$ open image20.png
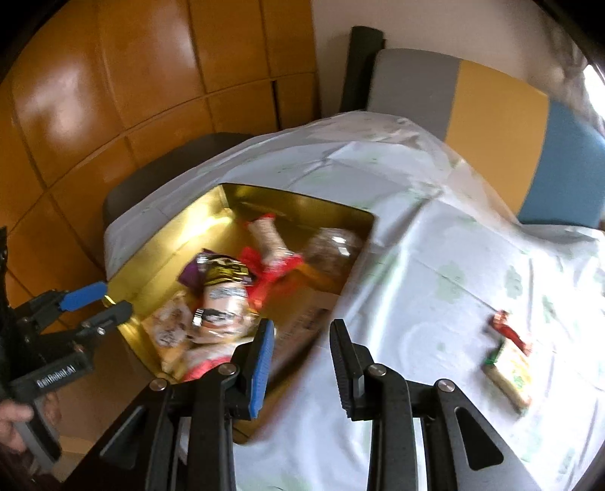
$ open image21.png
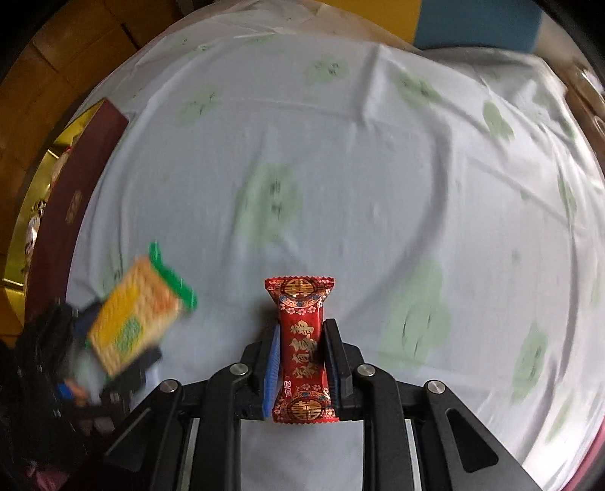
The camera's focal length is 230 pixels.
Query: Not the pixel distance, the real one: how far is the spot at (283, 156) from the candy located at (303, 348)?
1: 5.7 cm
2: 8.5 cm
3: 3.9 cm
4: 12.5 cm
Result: 4
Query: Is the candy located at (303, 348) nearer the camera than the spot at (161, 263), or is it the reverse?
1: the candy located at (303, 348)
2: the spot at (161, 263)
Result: 1
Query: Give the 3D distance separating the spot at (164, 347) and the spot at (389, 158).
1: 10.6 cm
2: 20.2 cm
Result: 2
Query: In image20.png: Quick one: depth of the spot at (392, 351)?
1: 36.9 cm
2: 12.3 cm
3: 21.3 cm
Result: 3
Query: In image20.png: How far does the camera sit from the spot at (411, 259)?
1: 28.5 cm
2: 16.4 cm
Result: 1
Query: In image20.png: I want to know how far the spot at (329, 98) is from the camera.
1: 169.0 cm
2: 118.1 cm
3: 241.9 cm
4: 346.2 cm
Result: 2
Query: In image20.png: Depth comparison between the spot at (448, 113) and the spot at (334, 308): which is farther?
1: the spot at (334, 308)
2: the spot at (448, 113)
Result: 2
